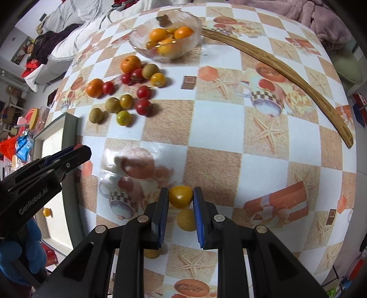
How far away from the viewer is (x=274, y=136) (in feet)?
0.484

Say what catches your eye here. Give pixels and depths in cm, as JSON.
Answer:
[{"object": "yellow cherry tomato", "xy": [181, 196], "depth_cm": 11.2}]

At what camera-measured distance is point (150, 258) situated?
14.2 cm

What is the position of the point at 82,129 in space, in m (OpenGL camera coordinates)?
(-0.189, 0.053, -0.223)

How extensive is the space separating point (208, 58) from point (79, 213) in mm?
355

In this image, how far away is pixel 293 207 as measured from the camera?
0.129m

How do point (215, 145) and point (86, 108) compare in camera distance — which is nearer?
point (215, 145)

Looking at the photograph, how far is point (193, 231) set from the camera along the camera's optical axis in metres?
0.155

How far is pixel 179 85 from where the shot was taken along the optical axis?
0.186 meters

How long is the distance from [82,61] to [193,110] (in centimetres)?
40.9

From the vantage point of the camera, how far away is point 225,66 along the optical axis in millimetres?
175

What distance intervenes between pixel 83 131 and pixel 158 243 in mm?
254

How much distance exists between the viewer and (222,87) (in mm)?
171

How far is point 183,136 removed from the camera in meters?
0.174

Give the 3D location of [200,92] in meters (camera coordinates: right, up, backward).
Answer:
(0.027, 0.087, -0.177)

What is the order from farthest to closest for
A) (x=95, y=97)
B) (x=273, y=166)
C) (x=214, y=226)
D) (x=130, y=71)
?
(x=95, y=97) > (x=130, y=71) > (x=273, y=166) > (x=214, y=226)

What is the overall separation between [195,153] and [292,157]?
128 millimetres
